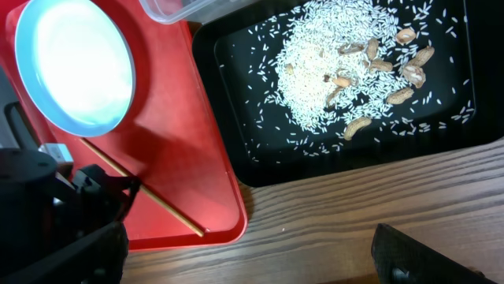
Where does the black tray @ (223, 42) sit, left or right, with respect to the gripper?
I'm going with left.
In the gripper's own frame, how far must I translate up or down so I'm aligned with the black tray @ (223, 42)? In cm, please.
It's 5.2cm up.
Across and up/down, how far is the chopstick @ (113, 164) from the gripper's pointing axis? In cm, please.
Move the gripper 21.2cm to the left and 12.3cm down.
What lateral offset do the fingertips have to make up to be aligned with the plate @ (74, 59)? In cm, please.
From here, 24.2cm to the left.
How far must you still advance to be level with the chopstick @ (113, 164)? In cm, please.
26.8cm more.
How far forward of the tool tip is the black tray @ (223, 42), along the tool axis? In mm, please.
I'd say 244mm.
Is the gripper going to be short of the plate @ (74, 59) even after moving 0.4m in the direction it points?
No
